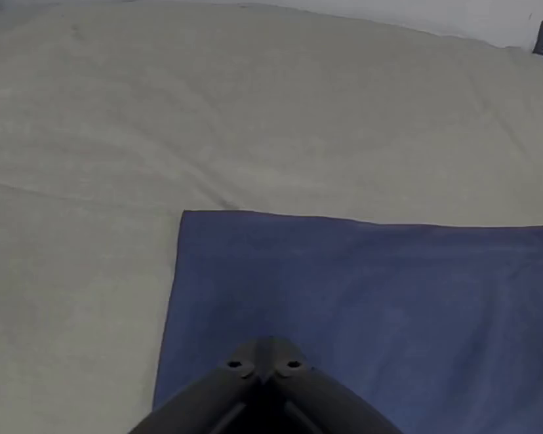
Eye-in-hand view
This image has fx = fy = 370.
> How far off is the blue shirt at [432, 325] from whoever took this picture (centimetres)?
approx. 23.1 centimetres
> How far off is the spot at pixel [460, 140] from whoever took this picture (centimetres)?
approx. 41.8 centimetres
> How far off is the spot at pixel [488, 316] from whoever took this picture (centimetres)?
approx. 23.6 centimetres
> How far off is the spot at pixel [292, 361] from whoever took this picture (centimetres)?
approx. 9.4 centimetres
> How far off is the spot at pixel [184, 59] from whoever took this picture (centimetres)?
approx. 51.5 centimetres
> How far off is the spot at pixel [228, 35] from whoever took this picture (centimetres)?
approx. 62.0 centimetres
